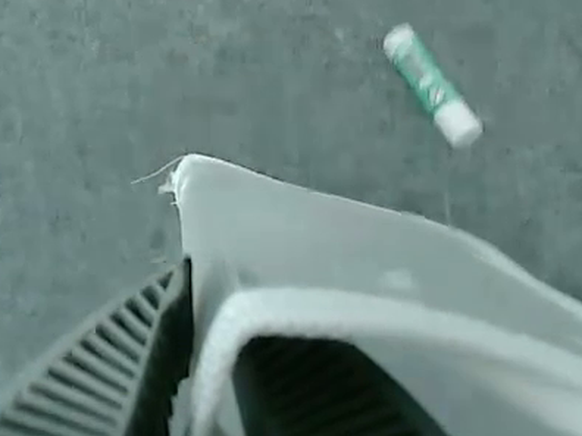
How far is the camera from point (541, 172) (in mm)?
425

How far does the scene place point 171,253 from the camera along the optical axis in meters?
0.36

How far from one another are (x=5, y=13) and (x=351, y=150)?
0.791 feet

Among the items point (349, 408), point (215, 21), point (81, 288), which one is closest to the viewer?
point (349, 408)

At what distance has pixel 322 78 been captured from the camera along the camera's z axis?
0.43 m

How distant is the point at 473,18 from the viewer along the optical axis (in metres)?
0.49

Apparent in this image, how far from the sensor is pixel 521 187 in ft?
1.37

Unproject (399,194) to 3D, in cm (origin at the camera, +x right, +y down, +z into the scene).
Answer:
(6.5, -1.4, 40.1)

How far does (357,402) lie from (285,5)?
41.0cm

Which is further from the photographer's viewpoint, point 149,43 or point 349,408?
point 149,43

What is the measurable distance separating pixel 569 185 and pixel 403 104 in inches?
4.48

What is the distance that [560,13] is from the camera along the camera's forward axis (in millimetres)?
502

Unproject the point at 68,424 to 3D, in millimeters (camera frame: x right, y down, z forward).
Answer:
(-28, 26, 85)

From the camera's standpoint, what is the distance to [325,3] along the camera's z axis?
1.540 ft

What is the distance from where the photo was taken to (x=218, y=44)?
1.420ft

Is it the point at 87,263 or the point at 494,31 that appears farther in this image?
the point at 494,31

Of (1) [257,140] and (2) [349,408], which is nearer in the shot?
(2) [349,408]

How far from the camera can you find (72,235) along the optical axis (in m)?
0.35

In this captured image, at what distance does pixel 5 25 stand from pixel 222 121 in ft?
0.51

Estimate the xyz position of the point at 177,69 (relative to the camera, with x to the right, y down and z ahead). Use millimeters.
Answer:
(-73, -95, 417)

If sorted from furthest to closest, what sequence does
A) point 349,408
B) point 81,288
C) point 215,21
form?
point 215,21 > point 81,288 > point 349,408

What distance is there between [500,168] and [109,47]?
260 millimetres

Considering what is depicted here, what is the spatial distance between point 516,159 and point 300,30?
166mm
